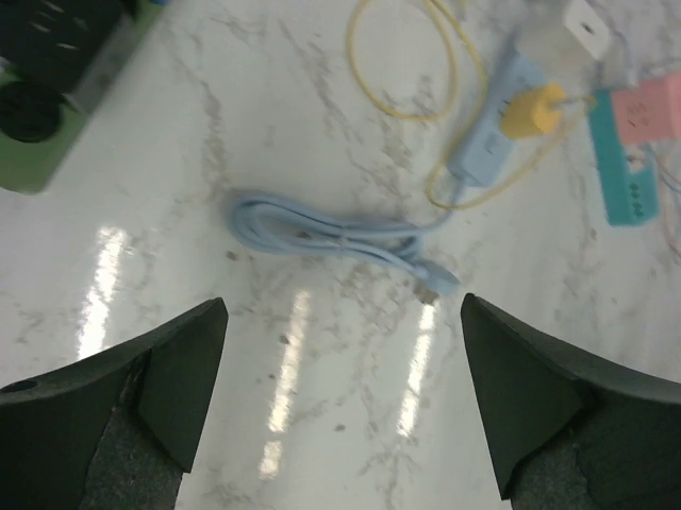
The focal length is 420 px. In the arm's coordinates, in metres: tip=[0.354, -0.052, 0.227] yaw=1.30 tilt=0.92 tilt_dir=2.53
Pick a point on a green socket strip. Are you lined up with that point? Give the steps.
Green socket strip: at (29, 165)
Going straight down, the gripper lands at: (243, 273)
Error right in the image: about -0.141 m
Error up in the image: about 0.077 m
Image right, in the arm's axes = (cos(yaw), sin(yaw)) = (cos(1.30), sin(1.30)) = (0.267, 0.964)
Image up, in the arm's axes = (-sin(yaw), cos(yaw)) = (-0.964, 0.267)
Move = error right * image right + error up * image up = -0.141 * (0.267, 0.964) + 0.077 * (-0.964, 0.267) = (-0.112, -0.115) m
New position = tip + move = (0.354, -0.052) + (-0.112, -0.115) = (0.242, -0.167) m
Length of the move = sqrt((-0.112)^2 + (-0.115)^2) = 0.161 m
Lined up (within 0.02 m)? 0.161 >= 0.02, so no
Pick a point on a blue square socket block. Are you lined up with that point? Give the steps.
Blue square socket block: at (479, 159)
Going straight down, the gripper lands at: (243, 273)
Error right in the image: about 0.214 m
Error up in the image: about 0.102 m
Image right, in the arm's axes = (cos(yaw), sin(yaw)) = (cos(1.30), sin(1.30)) = (0.267, 0.964)
Image up, in the arm's axes = (-sin(yaw), cos(yaw)) = (-0.964, 0.267)
Move = error right * image right + error up * image up = 0.214 * (0.267, 0.964) + 0.102 * (-0.964, 0.267) = (-0.041, 0.234) m
New position = tip + move = (0.354, -0.052) + (-0.041, 0.234) = (0.313, 0.182) m
Length of the move = sqrt((-0.041)^2 + 0.234^2) = 0.238 m
Lined up (within 0.02 m)? 0.238 >= 0.02, so no
